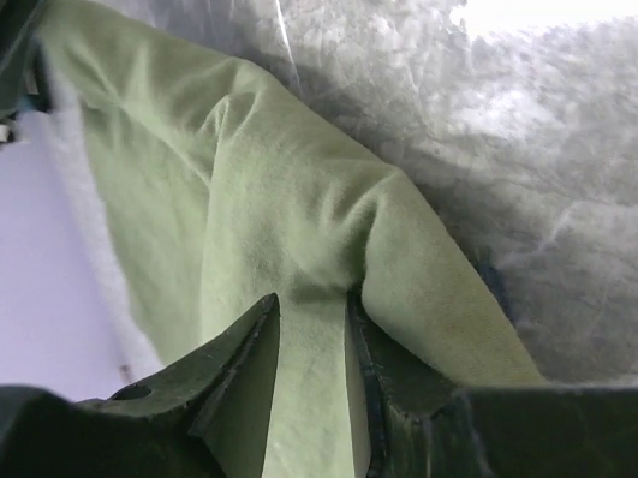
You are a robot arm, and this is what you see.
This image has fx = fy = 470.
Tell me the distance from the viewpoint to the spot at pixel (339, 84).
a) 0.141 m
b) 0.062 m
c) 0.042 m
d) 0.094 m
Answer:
a) 0.141 m
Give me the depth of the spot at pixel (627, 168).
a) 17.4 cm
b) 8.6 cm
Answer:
b) 8.6 cm
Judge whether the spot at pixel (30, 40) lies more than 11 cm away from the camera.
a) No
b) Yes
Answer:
b) Yes
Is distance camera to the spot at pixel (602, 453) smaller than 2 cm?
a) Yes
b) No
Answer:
b) No
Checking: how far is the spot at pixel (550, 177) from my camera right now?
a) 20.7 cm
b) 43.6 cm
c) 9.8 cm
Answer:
c) 9.8 cm
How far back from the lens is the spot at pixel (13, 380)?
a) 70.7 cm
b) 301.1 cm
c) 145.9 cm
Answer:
a) 70.7 cm
